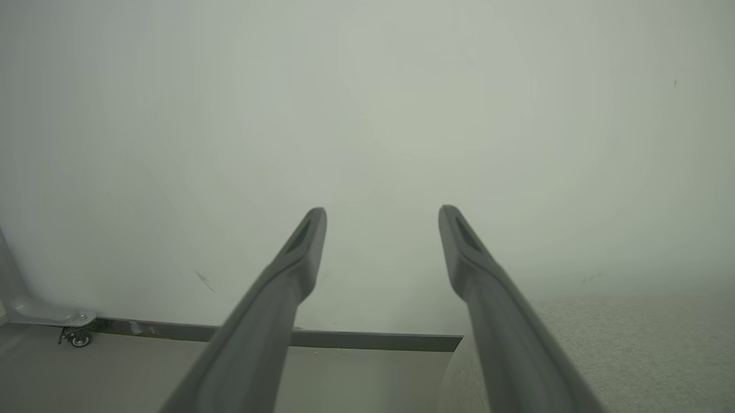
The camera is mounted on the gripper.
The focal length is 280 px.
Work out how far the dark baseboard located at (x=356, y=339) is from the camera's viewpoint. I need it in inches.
28.3 inches
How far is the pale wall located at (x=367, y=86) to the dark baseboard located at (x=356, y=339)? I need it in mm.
574 millimeters
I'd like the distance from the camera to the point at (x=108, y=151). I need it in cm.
53.3 centimeters
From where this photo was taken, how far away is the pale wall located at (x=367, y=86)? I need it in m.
0.470 meters
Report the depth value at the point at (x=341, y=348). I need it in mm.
724 millimeters
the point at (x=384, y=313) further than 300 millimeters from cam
yes
